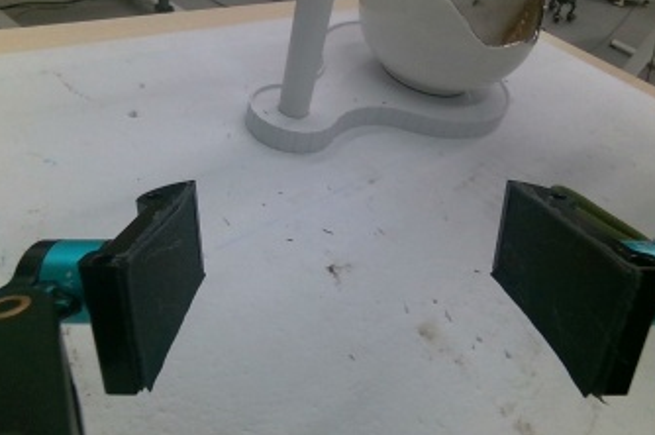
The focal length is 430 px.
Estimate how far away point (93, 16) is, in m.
1.623
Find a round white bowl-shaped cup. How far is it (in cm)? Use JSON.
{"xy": [432, 51], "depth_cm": 28.4}
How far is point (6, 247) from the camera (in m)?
0.177
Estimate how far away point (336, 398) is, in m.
0.161
